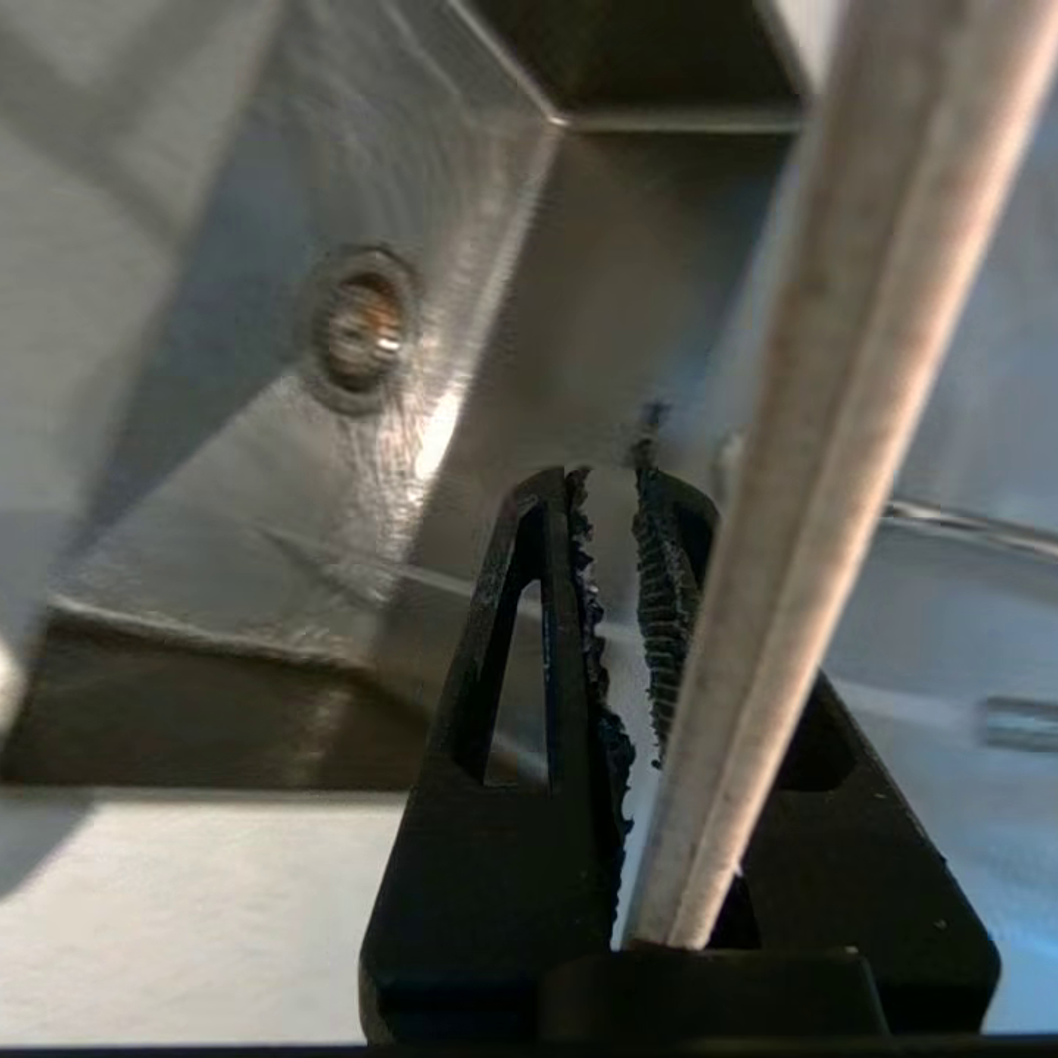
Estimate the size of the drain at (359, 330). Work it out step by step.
True span ≈ 11.2 cm
Opposite edges: (357, 412), (362, 249)
Span in the image = √((362 − 357)² + (412 − 249)²) = 163 px
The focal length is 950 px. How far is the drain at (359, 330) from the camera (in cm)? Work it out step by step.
Depth = focal length × true span / span in the image = 950 × 11.2 / 163 = 65.3 cm
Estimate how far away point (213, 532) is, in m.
0.614
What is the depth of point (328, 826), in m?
0.440
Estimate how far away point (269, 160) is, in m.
0.567
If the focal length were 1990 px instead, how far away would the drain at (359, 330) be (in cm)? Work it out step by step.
Depth = focal length × true span / span in the image = 1990 × 11.2 / 163 = 136.7 cm
